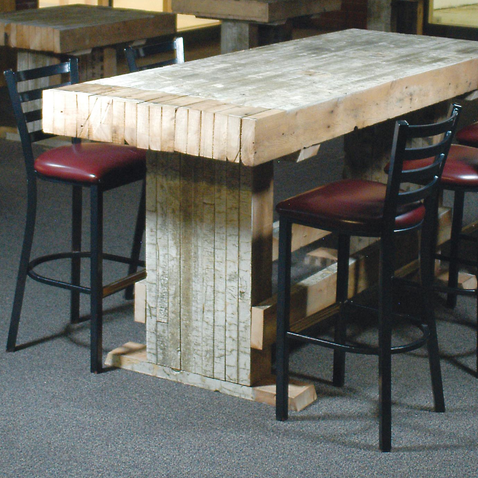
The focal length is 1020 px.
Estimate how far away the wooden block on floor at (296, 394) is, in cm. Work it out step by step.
Edge pixels: (253, 387), (315, 400)
True span ≈ 19.5 cm
Span in the image = √((315 − 253)² + (400 − 387)²) = 63 px
Depth = focal length × true span ÷ span in the image = 1020 × 19.5 ÷ 63 = 315.7 cm
